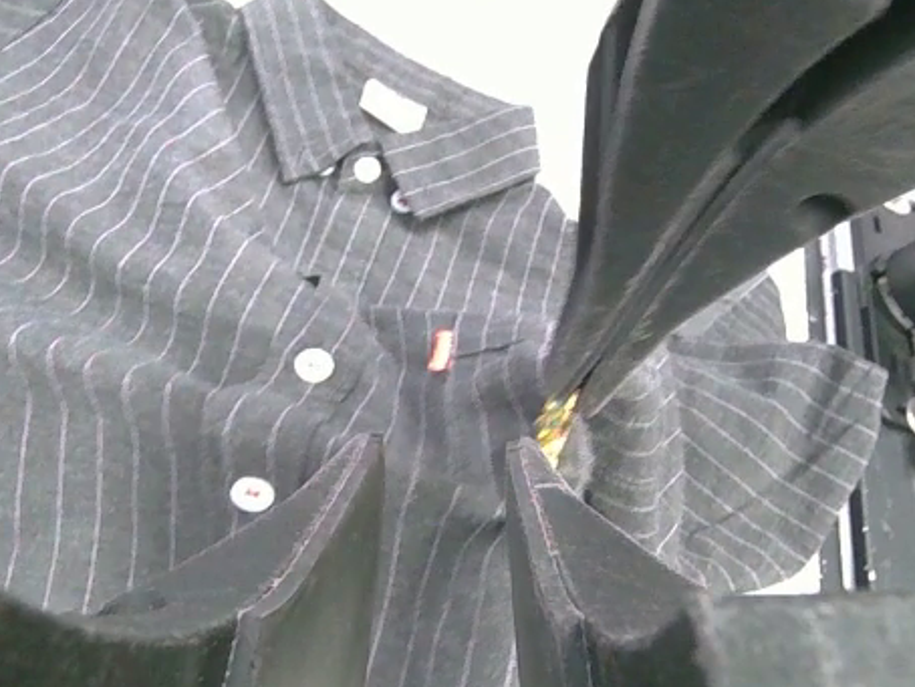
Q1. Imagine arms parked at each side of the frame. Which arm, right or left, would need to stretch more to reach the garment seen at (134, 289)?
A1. right

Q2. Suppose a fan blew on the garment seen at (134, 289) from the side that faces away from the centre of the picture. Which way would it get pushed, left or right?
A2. right

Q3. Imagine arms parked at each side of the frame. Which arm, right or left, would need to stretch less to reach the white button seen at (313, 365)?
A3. left

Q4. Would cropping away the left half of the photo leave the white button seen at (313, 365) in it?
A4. no

